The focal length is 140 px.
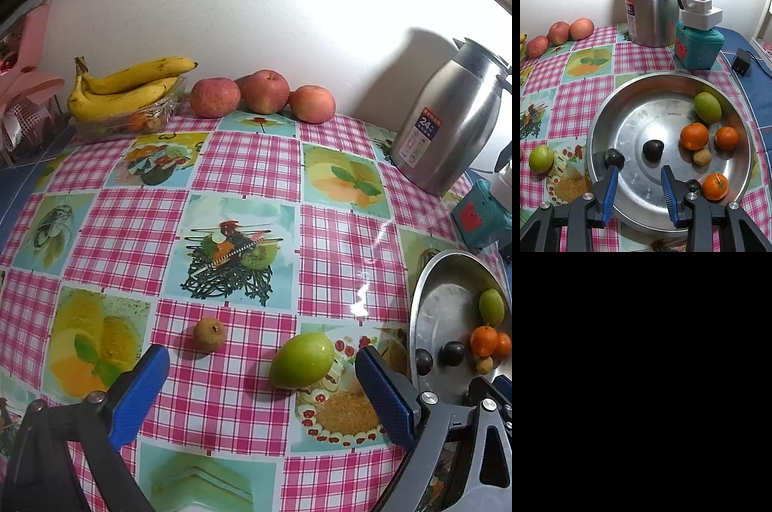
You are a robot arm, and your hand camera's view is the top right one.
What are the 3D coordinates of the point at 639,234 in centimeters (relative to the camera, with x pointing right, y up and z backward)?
(-0.7, -13.9, -14.7)

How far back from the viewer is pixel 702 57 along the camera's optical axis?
0.769ft

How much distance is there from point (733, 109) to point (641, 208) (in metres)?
0.195

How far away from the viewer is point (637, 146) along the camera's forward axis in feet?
0.664

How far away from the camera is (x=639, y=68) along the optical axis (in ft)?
0.875

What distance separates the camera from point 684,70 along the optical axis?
0.881ft

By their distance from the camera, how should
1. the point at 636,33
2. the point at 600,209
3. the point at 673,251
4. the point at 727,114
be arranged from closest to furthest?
1. the point at 600,209
2. the point at 673,251
3. the point at 727,114
4. the point at 636,33

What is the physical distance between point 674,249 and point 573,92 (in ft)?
1.010

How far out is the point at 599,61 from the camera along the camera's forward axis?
27.9 centimetres

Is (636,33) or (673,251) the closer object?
(673,251)

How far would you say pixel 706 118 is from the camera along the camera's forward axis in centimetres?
19.9

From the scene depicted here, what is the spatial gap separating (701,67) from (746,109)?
12.2 centimetres

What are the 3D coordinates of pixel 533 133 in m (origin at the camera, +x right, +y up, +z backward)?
(-0.212, -0.012, -0.211)

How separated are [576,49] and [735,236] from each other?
43.1 centimetres

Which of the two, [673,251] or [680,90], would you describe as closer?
[673,251]

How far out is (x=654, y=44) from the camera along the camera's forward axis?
29.7 cm

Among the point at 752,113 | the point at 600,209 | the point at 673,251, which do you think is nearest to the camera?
the point at 600,209

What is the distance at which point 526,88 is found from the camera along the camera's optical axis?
0.260 m

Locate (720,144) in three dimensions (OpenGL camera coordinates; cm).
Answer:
(10.6, -2.5, -18.5)

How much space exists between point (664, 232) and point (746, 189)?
0.118 meters

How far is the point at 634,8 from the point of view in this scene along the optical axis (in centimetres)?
22.2

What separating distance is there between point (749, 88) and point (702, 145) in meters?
0.209

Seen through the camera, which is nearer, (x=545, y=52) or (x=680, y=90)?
(x=680, y=90)
